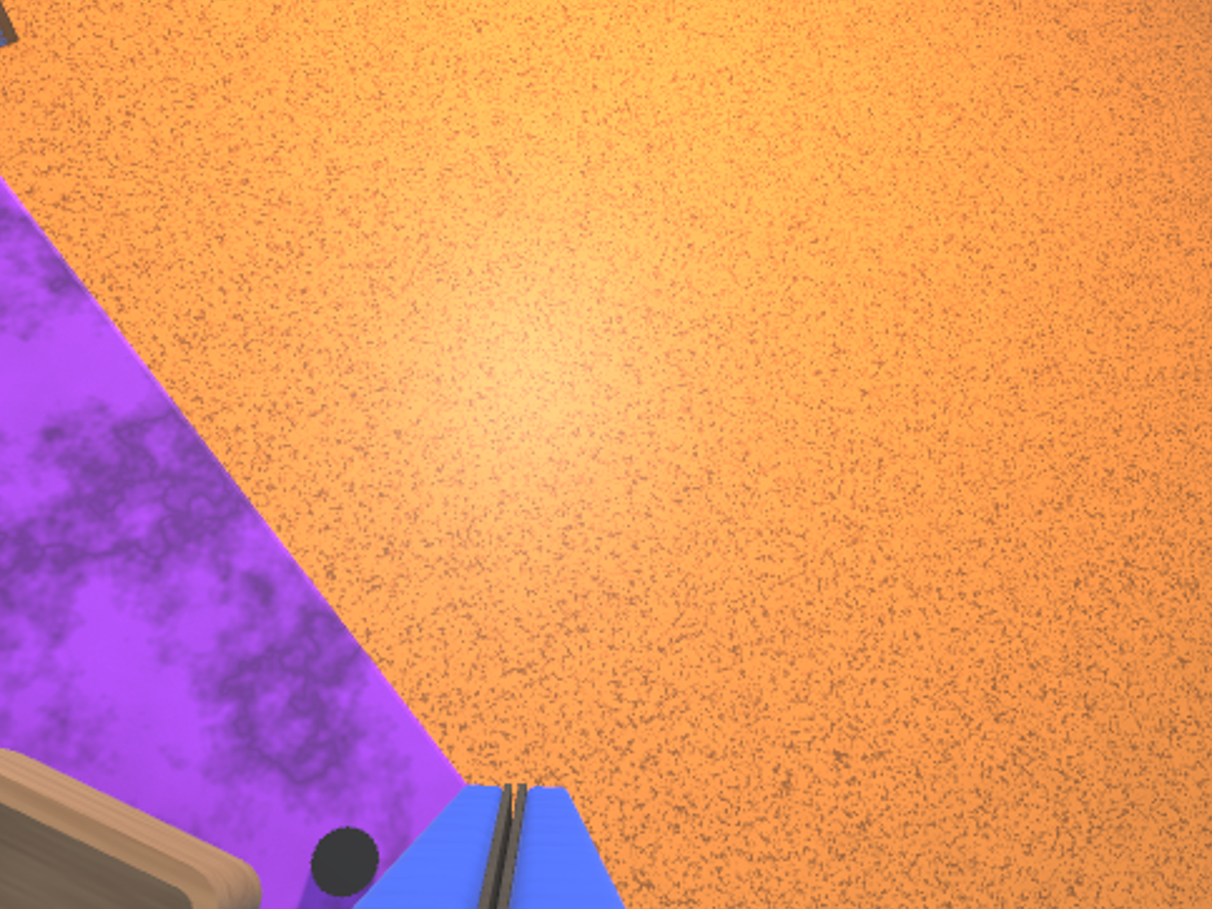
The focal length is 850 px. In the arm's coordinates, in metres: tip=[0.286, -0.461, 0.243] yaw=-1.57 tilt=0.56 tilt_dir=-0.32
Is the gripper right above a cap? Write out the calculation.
Cap: pixel (345, 862)
Going straight down, the gripper lands at: (443, 837)
Offset right in the image ~ -0.038 m
Offset up in the image ~ -0.010 m
Image right, in the arm's axes = (cos(yaw), sin(yaw)) = (cos(-1.57), sin(-1.57)) = (0.001, -1.000)
Image up, in the arm's axes = (-sin(yaw), cos(yaw)) = (1.000, 0.001)
Move = offset right * image right + offset up * image up = -0.038 * (0.001, -1.000) + (-0.010) * (1.000, 0.001) = (-0.010, 0.038) m
Goal = tip + move = (0.286, -0.461) + (-0.010, 0.038) = (0.276, -0.423) m
Length of the move = sqrt((-0.010)**2 + 0.038**2) = 0.039 m
Lined up (within 0.02 m)? 0.039 >= 0.02, so no
